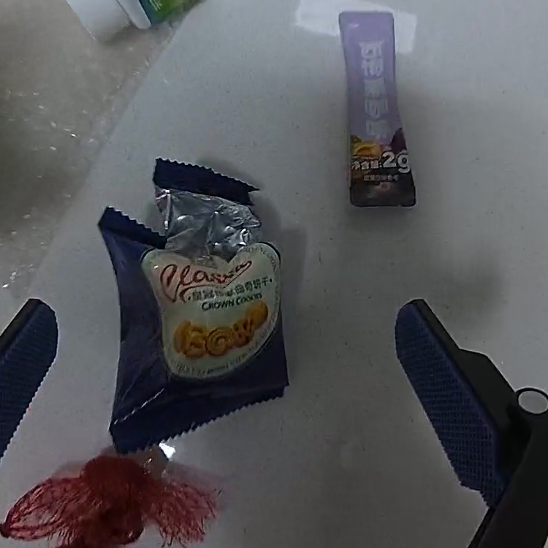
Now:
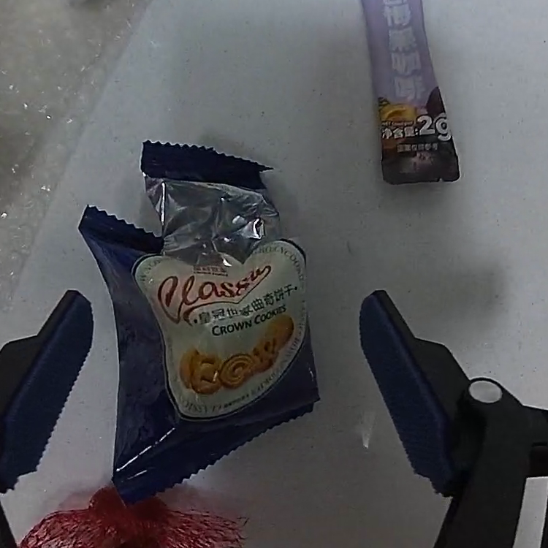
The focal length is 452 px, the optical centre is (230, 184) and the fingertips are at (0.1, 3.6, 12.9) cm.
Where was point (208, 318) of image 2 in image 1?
[199, 296]
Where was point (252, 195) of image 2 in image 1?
[241, 209]
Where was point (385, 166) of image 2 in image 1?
[353, 191]
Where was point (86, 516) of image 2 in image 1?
[76, 485]
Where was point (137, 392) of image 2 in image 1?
[135, 362]
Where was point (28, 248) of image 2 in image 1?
[47, 245]
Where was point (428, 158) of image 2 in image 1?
[389, 187]
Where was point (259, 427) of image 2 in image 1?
[235, 402]
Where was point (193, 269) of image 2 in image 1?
[190, 261]
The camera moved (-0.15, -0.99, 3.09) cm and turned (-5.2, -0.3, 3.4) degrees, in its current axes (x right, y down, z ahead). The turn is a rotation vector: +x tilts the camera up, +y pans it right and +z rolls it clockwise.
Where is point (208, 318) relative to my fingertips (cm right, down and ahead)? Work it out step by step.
Same point in image 1: (199, 296)
Lens distortion: small
Without the rotation = (199, 296) rotated by (5.2, 0.3, -3.4) degrees = (207, 255)
Disparity in y = 255 - 318 = -63 px
Pixels from centre = 255 - 184 = 71 px
Depth = (focal length * move down - pixels from centre * move ahead) / disparity = (452 * (-0.99) - 71 * 3.09) / (-63) = (-447.48 - 219.39) / (-63) = -666.87 / (-63) = 10.6 cm
Right of the camera = (x - centre x) * depth / focal length = (208 - 230) * 10.6 / 452 = -0.5 cm
Down from the camera = (y - centre y) * depth / focal length = (318 - 184) * 10.6 / 452 = 3.1 cm
From the fingertips = (right, down, depth) - fingertips = (-0.5, 3.1, 10.6) - (0.1, 3.6, 12.9) = (-0.6, -0.5, -2.3) cm
Between the fingers? yes
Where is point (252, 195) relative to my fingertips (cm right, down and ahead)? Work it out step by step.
Same point in image 1: (241, 209)
Lens distortion: small
Without the rotation = (241, 209) rotated by (5.2, 0.3, -3.4) degrees = (244, 167)
Disparity in y = 167 - 195 = -28 px
Pixels from centre = 167 - 184 = -17 px
Depth = (focal length * move down - pixels from centre * move ahead) / disparity = (452 * (-0.99) - (-17) * 3.09) / (-28) = (-447.48 - (-52.53)) / (-28) = -394.95 / (-28) = 14.1 cm
Right of the camera = (x - centre x) * depth / focal length = (252 - 230) * 14.1 / 452 = 0.7 cm
Down from the camera = (y - centre y) * depth / focal length = (195 - 184) * 14.1 / 452 = 0.3 cm
From the fingertips = (right, down, depth) - fingertips = (0.7, 0.3, 14.1) - (0.1, 3.6, 12.9) = (0.6, -3.3, 1.2) cm
Between the fingers? no
